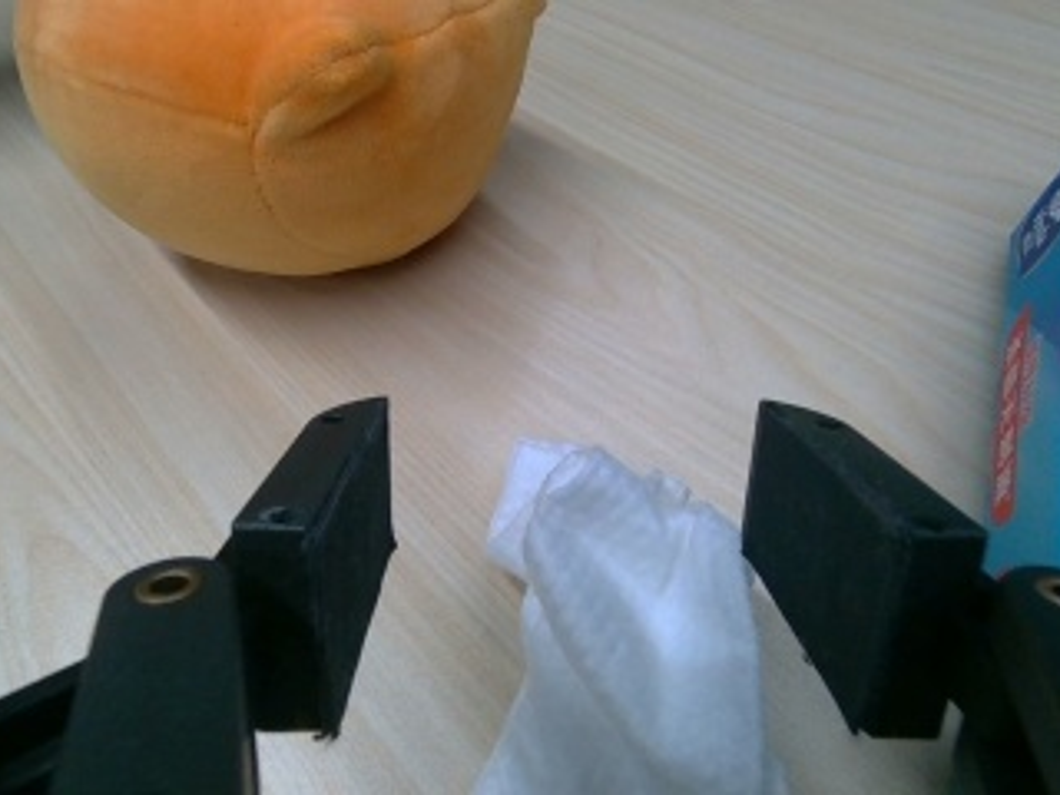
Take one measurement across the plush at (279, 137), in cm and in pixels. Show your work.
Physical size ≈ 12.1 cm
Edges: (48, 137), (501, 137)
Apparent size = 501 − 48 = 453 px
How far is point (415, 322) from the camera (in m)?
0.221
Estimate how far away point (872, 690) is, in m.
0.073
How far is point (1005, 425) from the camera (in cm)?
15.8
